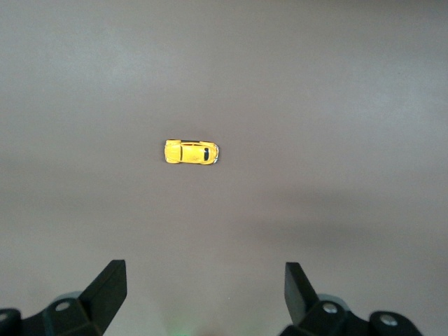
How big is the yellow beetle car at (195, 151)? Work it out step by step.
Real size ~ 10.6 cm
Opposite edges: (164, 151), (217, 152)
Size in pixels = sqrt((217 - 164)**2 + (152 - 151)**2) = 53 px
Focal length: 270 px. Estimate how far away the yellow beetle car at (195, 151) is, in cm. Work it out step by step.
Distance from the camera = focal length * real size / size in pixels = 270 * 10.6 / 53 = 54.0 cm
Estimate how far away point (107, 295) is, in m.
0.13
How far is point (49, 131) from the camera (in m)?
0.56
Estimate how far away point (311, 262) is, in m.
0.62
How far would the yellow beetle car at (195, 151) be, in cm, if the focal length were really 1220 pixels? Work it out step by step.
Distance from the camera = focal length * real size / size in pixels = 1220 * 10.6 / 53 = 244.0 cm
